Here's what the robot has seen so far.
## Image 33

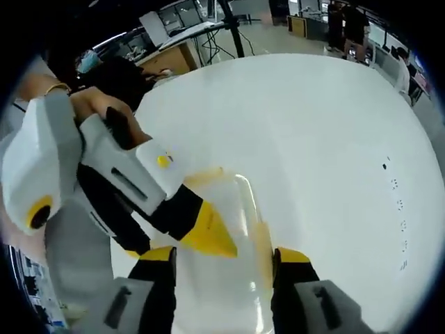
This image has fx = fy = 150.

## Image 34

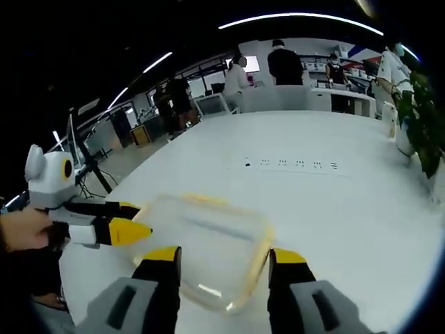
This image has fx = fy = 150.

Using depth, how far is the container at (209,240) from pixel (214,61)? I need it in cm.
569.0cm
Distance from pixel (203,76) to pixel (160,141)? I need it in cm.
288.8cm
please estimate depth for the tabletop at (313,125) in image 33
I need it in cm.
22.2cm
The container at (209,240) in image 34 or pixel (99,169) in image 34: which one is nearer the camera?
the container at (209,240) in image 34
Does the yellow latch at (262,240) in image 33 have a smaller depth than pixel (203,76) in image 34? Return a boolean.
true
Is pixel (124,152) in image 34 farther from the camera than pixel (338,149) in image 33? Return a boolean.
true
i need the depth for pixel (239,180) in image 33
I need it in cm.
21.7cm
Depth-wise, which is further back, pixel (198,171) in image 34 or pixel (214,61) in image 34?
pixel (214,61) in image 34
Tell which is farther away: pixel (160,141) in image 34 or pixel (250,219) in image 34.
pixel (160,141) in image 34
